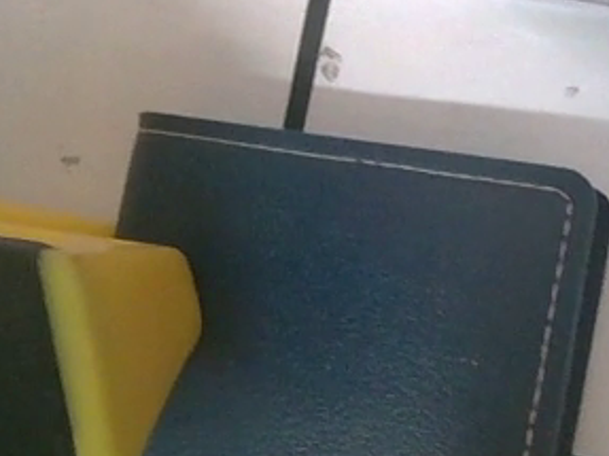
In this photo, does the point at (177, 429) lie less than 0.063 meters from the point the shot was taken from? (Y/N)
N
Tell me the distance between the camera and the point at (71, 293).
About 0.099 meters.
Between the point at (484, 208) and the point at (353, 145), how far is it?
~0.022 meters
